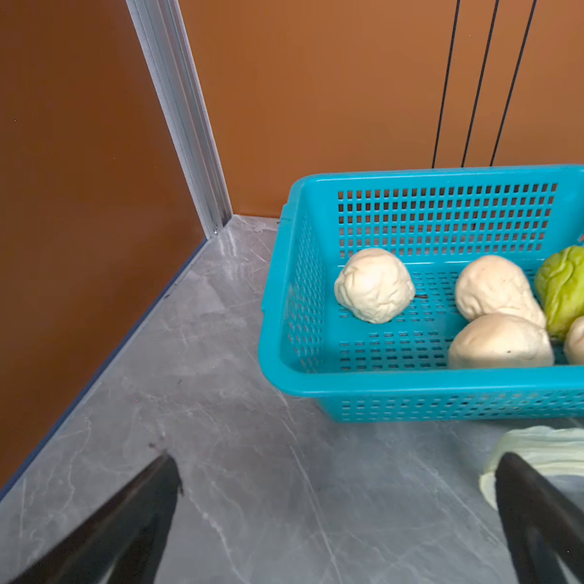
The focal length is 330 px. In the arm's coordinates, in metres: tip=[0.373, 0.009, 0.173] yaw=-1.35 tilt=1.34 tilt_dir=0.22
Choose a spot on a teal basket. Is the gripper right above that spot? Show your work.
Teal basket: at (442, 217)
Spot straight below the gripper: below the image
Gap right in the image ≈ 0.120 m
Gap up in the image ≈ 0.303 m
Image right, in the arm's axes = (cos(yaw), sin(yaw)) = (cos(-1.35), sin(-1.35)) = (0.219, -0.976)
Image up, in the arm's axes = (-sin(yaw), cos(yaw)) = (0.976, 0.219)
Move = gap right · image right + gap up · image up = 0.120 · (0.219, -0.976) + 0.303 · (0.976, 0.219) = (0.322, -0.051) m
Goal = tip + move = (0.373, 0.009) + (0.322, -0.051) = (0.695, -0.042) m
Distance to move = √(0.322² + (-0.051)²) = 0.326 m
Lined up (within 0.02 m)? 0.326 ≥ 0.02, so no
